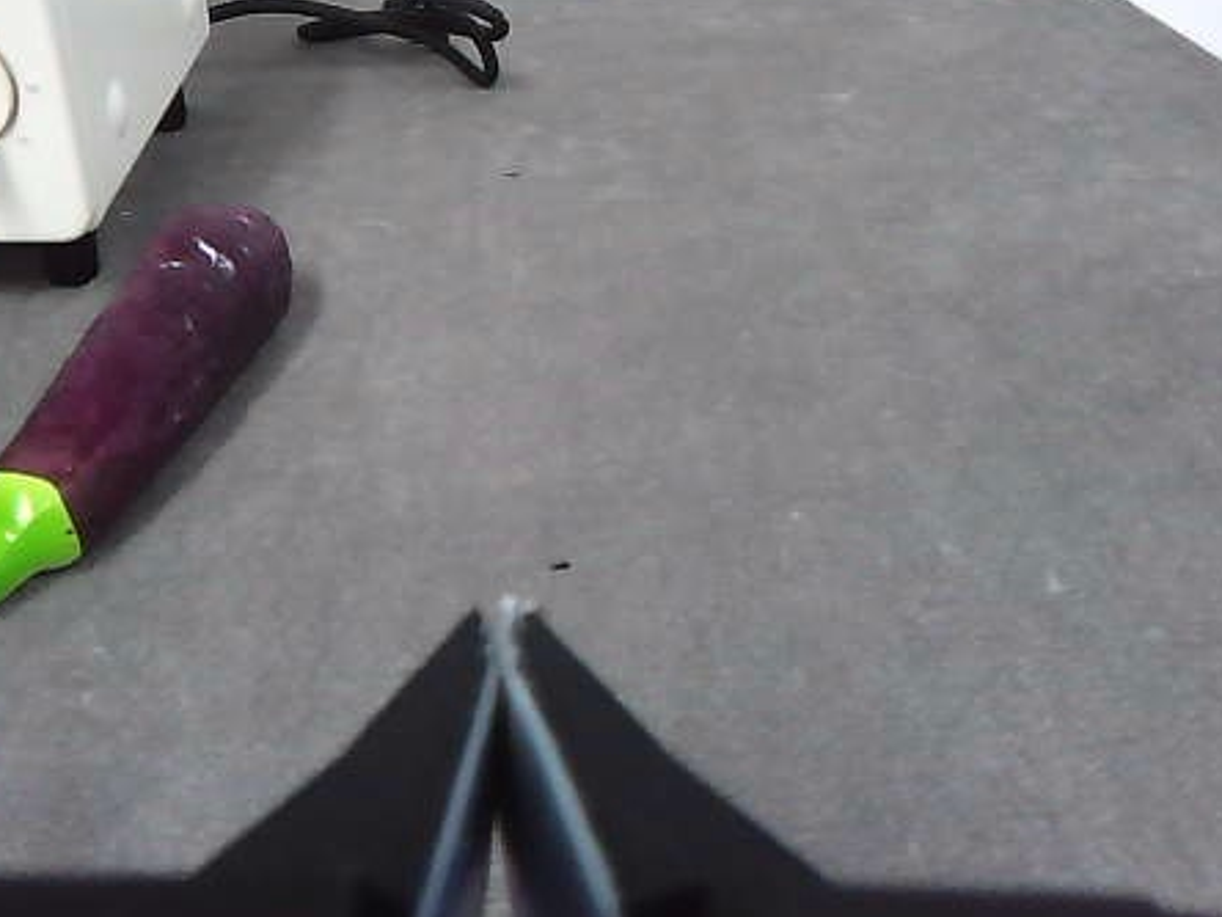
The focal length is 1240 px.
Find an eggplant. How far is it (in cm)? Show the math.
Location: (194, 312)
Opposite edges: (59, 374), (168, 452)
Apparent span = sqrt((168 - 59)^2 + (452 - 374)^2) = 134 px
Actual span: about 3.5 cm
Depth = focal length * actual span / apparent span = 1240 * 3.5 / 134 = 32.4 cm
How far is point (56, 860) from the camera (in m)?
0.244
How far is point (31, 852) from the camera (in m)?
0.246
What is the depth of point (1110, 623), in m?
0.303
